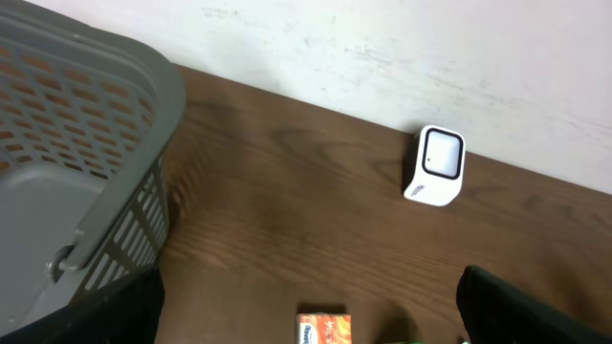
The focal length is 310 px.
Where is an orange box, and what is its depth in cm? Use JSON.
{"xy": [323, 329], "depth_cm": 40.4}
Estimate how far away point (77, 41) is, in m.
0.249
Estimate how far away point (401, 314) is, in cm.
46.5
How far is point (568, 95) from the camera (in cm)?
51.0
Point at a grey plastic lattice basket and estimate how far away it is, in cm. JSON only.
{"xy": [92, 92], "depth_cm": 29.1}
